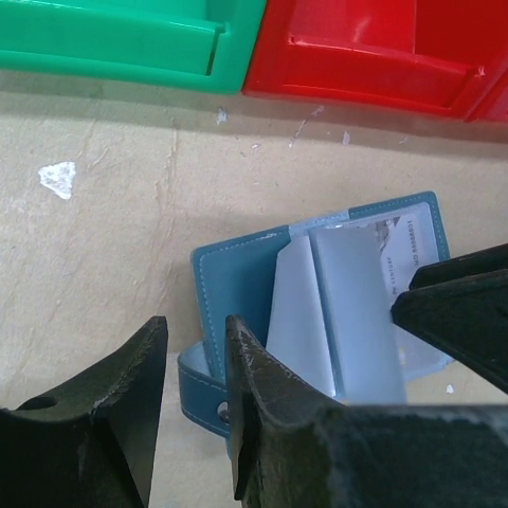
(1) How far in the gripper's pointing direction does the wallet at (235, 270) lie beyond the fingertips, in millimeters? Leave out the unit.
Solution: 36
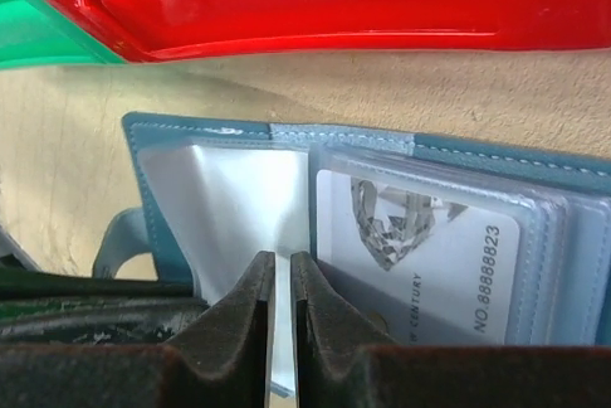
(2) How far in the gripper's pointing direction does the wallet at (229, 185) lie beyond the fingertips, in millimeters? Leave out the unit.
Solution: 19
